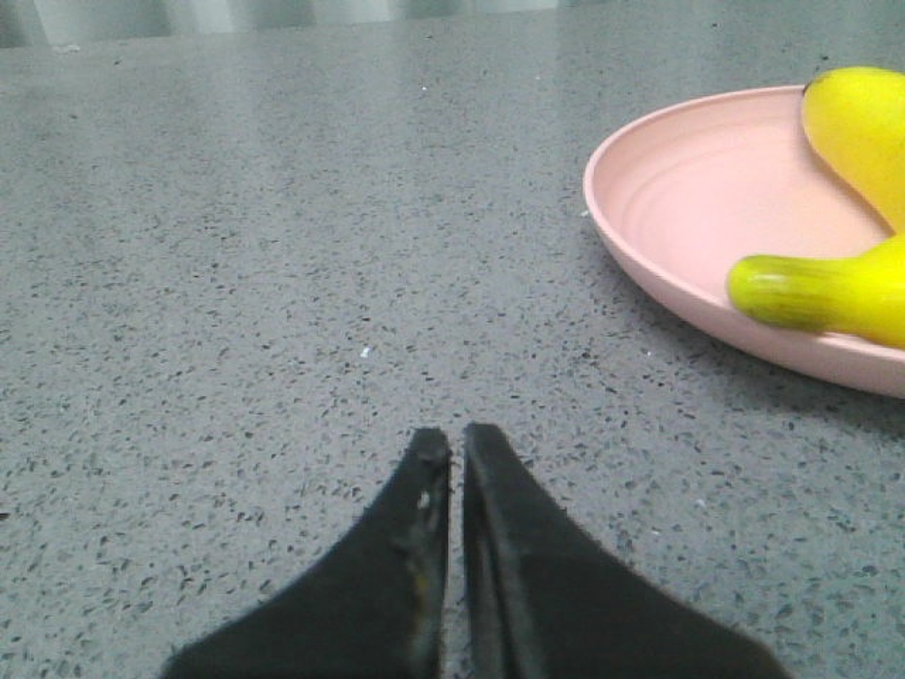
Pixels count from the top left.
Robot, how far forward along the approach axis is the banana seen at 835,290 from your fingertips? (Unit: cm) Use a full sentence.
The approach-axis offset between the TCP and the banana seen at 835,290 is 5.4cm.
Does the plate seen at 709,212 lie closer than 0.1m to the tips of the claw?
no
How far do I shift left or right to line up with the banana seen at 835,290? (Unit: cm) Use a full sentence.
The off-center distance of the banana seen at 835,290 from the gripper centerline is 8.9cm right.
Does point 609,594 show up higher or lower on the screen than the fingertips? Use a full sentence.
Point 609,594 is lower in the photo.
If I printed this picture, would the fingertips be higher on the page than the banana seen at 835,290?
No.
